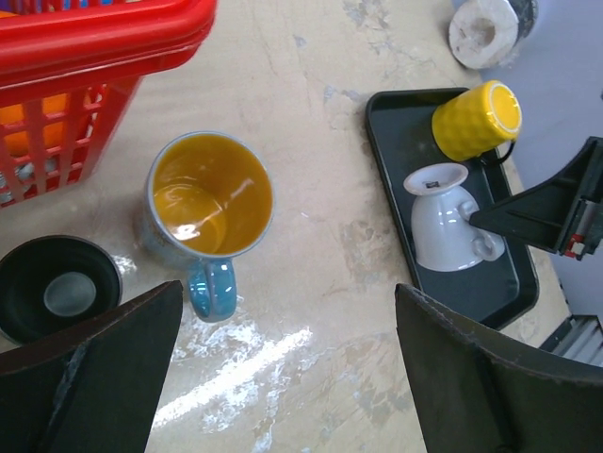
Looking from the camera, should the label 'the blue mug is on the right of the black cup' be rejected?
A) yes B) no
B
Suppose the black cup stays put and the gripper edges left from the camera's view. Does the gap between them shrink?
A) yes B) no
A
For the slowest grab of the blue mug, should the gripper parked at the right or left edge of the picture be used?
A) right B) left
A
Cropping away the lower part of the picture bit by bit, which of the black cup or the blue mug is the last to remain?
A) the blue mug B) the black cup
A
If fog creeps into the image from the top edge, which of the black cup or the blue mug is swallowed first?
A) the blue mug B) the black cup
A
